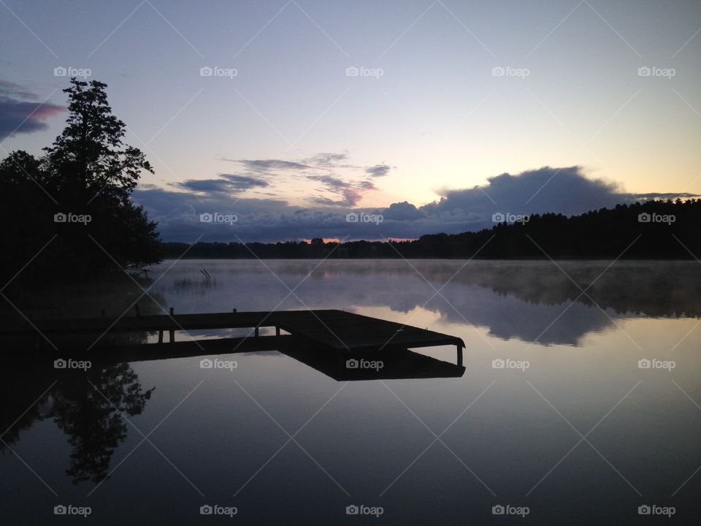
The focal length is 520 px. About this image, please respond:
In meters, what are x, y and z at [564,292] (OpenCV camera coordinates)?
(15.80, 2.18, 38.34)

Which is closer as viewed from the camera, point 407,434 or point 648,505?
point 648,505

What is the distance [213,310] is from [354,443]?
20318mm

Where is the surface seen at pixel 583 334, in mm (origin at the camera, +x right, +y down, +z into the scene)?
(8385, 2567, 18750)

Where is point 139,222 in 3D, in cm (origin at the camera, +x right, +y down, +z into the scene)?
(-1570, -302, 3875)

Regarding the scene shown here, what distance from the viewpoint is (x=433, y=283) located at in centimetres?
5131

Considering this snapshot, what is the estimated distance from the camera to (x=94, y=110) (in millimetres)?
34250

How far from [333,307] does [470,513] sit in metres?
22.4

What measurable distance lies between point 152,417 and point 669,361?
13.2 metres

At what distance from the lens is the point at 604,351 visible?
50.9ft

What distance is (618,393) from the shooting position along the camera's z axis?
10953 millimetres

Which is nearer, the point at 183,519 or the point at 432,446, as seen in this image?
the point at 183,519

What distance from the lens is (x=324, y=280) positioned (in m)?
56.5

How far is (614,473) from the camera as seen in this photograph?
6910 mm

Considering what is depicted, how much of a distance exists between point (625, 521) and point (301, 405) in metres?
5.99

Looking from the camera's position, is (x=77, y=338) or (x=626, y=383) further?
(x=77, y=338)

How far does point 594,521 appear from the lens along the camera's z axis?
223 inches

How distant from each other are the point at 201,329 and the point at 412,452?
12.1 meters

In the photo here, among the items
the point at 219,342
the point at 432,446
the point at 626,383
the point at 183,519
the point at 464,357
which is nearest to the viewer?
the point at 183,519

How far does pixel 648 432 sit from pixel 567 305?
71.9ft

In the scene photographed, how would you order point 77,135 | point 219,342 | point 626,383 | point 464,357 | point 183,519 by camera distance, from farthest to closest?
point 77,135, point 219,342, point 464,357, point 626,383, point 183,519

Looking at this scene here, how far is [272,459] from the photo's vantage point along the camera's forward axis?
7438mm

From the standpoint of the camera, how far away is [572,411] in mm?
9656
